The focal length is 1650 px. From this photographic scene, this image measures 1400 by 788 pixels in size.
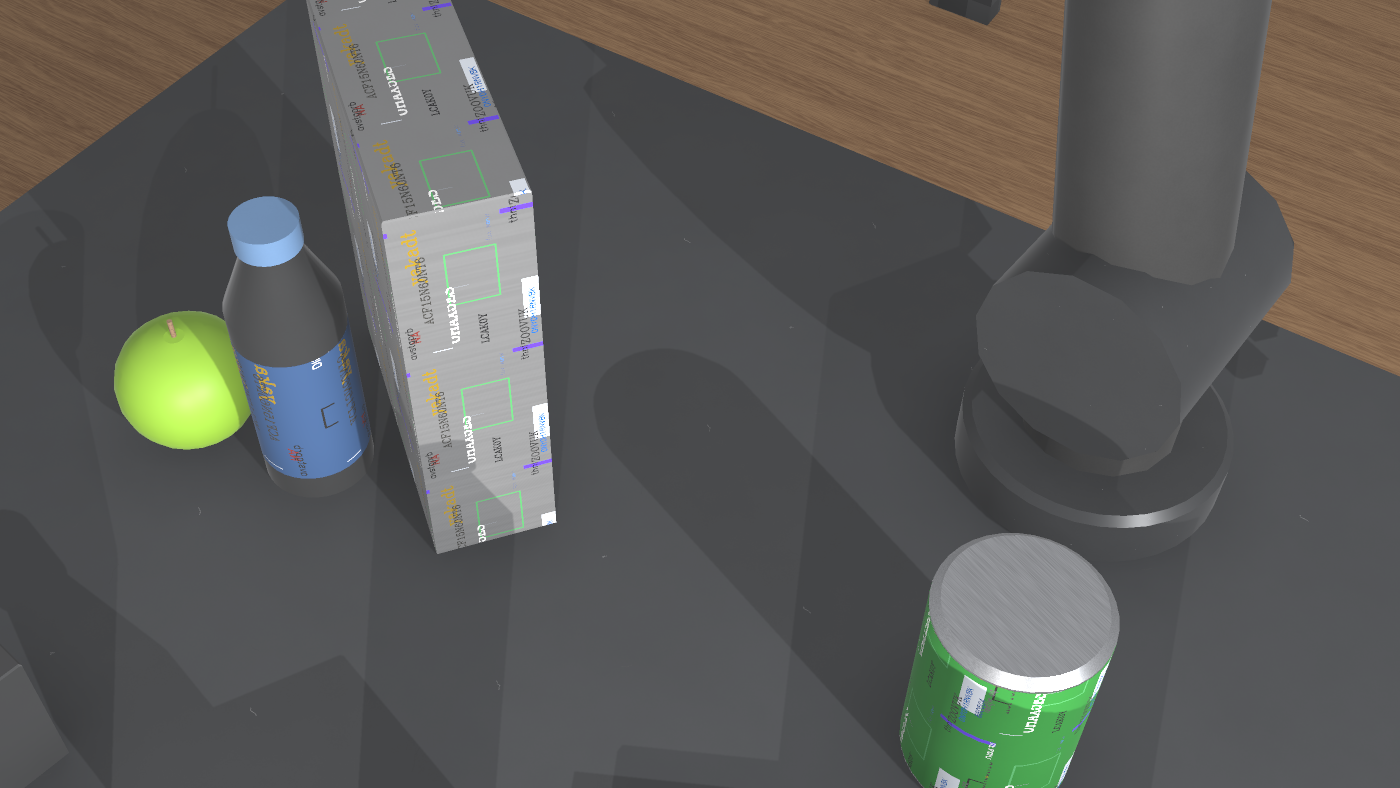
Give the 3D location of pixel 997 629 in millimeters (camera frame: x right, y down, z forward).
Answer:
(114, 90, 632)

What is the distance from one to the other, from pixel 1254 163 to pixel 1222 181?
1879 mm

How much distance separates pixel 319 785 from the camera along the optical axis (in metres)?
0.703

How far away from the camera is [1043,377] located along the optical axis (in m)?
0.731

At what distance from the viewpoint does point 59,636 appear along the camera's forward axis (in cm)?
74.8

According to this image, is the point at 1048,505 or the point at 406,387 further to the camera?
the point at 1048,505

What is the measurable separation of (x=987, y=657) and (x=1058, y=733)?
53mm

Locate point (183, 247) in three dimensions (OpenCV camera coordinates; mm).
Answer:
(-287, -81, 915)

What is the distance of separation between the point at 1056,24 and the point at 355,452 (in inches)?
81.64

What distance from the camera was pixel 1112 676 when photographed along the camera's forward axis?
2.450 ft

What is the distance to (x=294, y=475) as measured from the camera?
31.15 inches

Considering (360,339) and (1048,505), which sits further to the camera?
(360,339)

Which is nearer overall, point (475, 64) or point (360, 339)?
point (475, 64)

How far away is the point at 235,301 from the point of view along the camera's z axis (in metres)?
0.719

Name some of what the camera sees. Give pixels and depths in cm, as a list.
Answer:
- box (442, 261): 64.6 cm
- can (1006, 664): 62.1 cm

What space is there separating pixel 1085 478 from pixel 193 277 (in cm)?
48.6

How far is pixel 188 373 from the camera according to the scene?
30.61 inches

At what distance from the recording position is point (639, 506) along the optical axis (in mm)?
804
